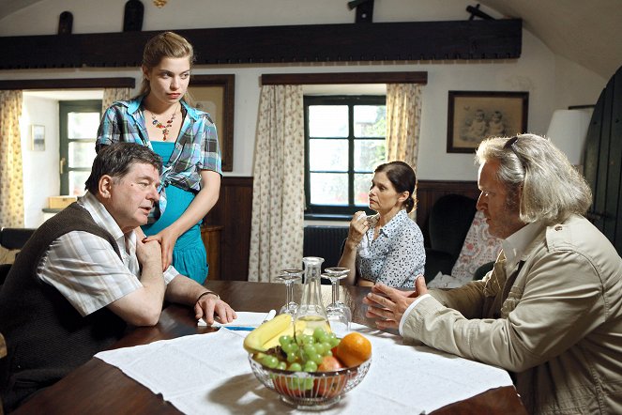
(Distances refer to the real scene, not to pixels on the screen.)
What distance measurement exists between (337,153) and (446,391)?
4895 millimetres

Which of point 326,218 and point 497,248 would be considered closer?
point 497,248

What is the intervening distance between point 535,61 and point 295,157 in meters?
2.37

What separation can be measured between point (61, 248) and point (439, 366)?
1.02 metres

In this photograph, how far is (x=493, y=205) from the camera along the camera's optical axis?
4.99ft

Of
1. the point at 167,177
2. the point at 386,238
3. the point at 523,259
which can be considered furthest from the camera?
the point at 386,238

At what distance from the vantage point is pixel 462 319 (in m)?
1.36

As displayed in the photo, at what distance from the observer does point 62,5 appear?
5.95 m

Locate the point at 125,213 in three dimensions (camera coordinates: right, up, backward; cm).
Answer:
(-57, -2, -173)

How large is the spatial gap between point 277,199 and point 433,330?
4302 mm

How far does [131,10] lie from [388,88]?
274cm

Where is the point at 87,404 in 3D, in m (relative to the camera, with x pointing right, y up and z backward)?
(-0.43, -0.37, -1.08)

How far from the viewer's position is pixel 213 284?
223 cm

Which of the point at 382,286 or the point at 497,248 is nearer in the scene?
the point at 382,286

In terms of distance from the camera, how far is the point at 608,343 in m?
1.35

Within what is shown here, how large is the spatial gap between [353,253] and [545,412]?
164 centimetres

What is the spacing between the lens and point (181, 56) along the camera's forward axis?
2.04 metres

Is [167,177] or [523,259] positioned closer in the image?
[523,259]

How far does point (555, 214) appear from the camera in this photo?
4.54 feet

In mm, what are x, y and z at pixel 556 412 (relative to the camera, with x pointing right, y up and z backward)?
(578, -482, -1333)

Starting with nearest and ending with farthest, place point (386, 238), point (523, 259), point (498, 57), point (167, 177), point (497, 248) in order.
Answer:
point (523, 259) → point (167, 177) → point (386, 238) → point (497, 248) → point (498, 57)

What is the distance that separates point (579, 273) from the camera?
1.28 meters

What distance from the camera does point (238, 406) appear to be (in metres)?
1.05
